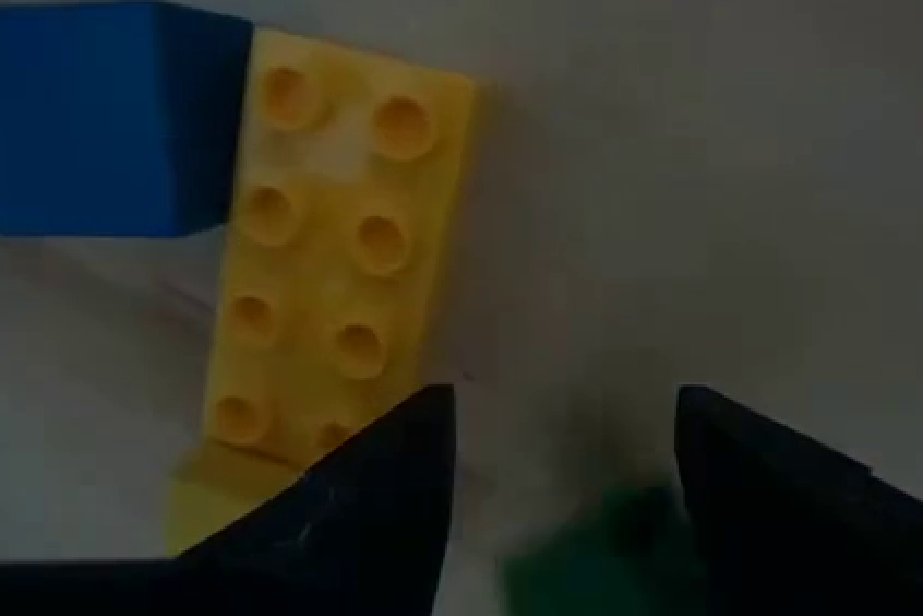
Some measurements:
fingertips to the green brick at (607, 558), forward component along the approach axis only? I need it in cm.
The green brick at (607, 558): 0.6 centimeters.
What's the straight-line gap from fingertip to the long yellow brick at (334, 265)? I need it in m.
0.042 meters.
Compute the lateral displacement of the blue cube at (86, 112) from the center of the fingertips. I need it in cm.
For the blue cube at (86, 112): 6.6 centimeters to the left.
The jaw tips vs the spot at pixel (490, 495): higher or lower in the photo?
In the photo, the jaw tips appear higher than the spot at pixel (490, 495).
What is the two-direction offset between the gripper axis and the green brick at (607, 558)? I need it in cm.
Aligning the claw with the green brick at (607, 558) in the gripper frame takes 0.8 centimeters to the right and 3.4 centimeters down.
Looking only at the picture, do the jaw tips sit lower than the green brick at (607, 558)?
No.
